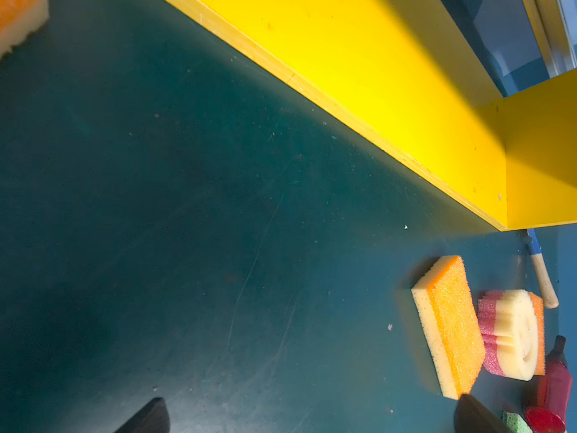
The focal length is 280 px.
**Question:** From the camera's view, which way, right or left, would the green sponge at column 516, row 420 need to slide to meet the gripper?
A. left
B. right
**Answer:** A

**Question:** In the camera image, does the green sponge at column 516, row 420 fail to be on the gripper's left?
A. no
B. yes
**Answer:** B

